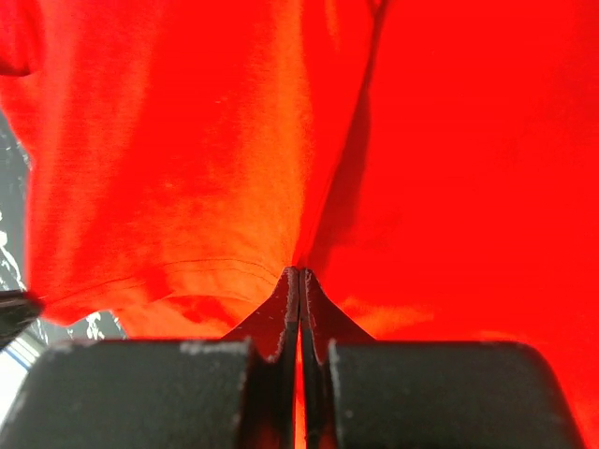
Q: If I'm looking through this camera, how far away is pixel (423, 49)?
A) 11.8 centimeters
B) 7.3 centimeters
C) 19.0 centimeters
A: A
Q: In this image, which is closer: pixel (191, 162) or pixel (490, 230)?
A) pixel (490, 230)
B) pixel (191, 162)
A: A
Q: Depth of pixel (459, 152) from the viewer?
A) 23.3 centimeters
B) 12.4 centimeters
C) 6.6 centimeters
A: B
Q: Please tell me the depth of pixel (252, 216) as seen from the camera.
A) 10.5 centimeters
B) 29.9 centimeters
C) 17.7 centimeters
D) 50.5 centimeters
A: C
